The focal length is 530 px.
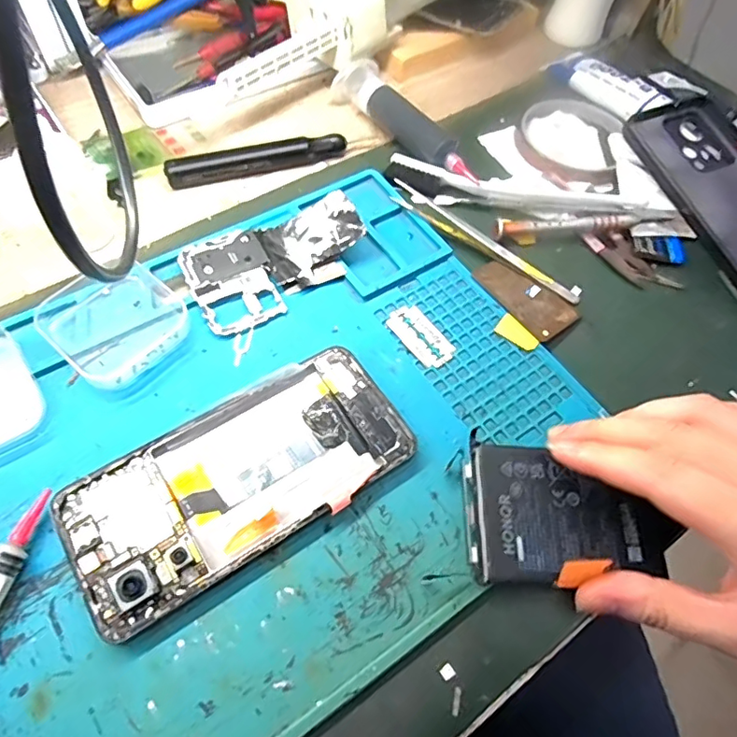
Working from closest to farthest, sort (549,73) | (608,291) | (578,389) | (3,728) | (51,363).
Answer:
(3,728)
(51,363)
(578,389)
(608,291)
(549,73)

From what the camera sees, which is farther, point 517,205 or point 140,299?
point 517,205

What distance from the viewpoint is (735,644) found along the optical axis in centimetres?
21.0

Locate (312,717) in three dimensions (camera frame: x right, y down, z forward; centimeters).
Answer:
(-2.2, 13.7, 20.6)

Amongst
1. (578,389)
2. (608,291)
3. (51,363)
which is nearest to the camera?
(51,363)

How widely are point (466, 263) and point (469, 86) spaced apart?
0.628ft

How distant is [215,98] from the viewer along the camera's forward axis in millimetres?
389

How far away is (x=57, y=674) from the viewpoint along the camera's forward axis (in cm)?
20.3

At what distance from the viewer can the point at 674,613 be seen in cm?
21.8

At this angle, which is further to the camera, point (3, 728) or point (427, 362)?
point (427, 362)

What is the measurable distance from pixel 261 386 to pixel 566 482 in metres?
0.156

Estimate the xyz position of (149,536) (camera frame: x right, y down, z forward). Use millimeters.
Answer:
(-96, 74, 227)

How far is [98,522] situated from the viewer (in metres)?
0.228

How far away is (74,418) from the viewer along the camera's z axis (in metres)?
0.256

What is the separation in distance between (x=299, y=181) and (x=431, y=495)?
23.0 cm

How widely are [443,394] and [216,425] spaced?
12.0 centimetres

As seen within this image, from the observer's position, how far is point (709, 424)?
0.760 ft

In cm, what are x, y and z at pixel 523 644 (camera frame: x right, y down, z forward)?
(6.7, 11.9, 23.0)

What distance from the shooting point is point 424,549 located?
0.801 feet

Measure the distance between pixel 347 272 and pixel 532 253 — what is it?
0.120 m

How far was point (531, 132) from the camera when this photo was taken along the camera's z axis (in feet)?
1.317

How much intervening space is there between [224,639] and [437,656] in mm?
90

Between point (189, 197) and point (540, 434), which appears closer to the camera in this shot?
point (540, 434)
